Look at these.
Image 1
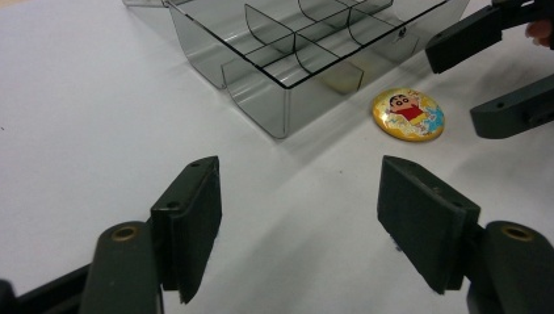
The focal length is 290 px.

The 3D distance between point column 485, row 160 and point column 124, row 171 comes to 20 centimeters.
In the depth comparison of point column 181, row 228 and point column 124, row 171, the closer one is point column 181, row 228.
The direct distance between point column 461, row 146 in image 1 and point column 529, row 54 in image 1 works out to 13 centimeters.
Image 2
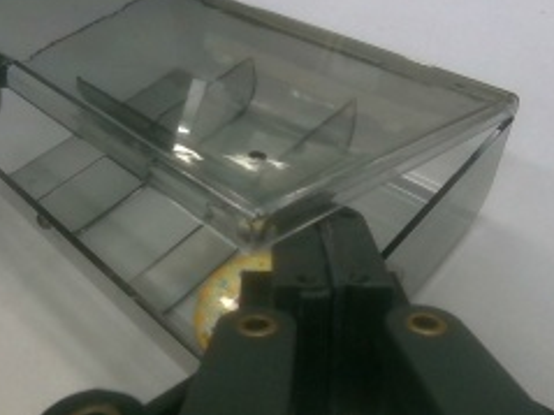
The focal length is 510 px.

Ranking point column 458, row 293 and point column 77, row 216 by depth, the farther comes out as point column 77, row 216.
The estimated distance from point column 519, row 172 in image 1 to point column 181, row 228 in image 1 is 18 centimeters.
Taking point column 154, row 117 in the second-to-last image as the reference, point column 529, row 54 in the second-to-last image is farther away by 4 centimeters.
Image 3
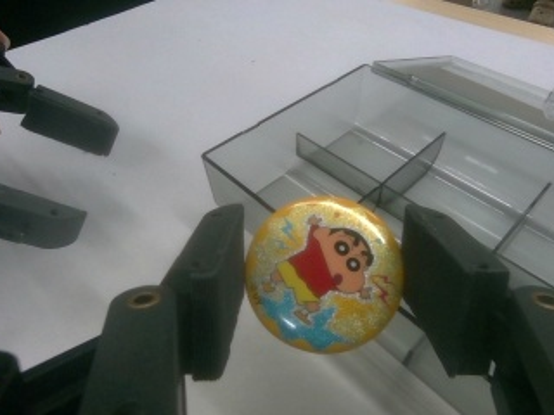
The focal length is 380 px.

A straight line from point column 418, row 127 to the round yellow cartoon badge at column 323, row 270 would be 17 centimeters long.
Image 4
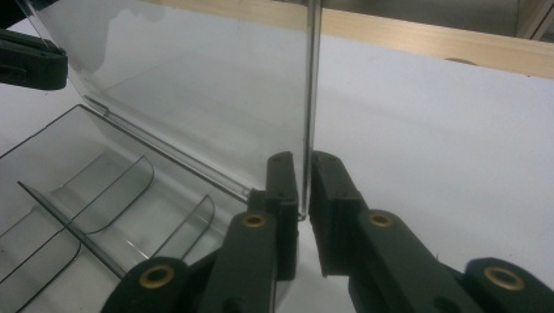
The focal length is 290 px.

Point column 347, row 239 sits 8 centimeters from the camera.
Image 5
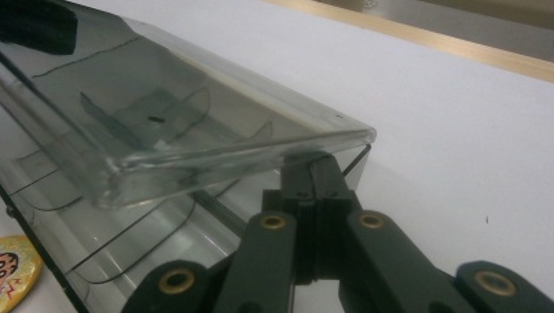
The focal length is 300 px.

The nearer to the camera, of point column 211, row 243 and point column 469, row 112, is point column 211, row 243.
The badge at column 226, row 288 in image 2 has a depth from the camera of 17 centimeters.
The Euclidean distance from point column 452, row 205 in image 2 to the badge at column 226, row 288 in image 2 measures 8 centimeters.
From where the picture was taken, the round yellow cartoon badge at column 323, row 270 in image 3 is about 8 centimeters away.
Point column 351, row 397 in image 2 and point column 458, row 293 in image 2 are 11 centimeters apart.
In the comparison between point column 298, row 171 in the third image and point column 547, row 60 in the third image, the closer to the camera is point column 298, row 171 in the third image.
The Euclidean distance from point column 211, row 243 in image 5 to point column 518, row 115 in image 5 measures 25 centimeters.
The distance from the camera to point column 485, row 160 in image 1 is 16 centimeters.
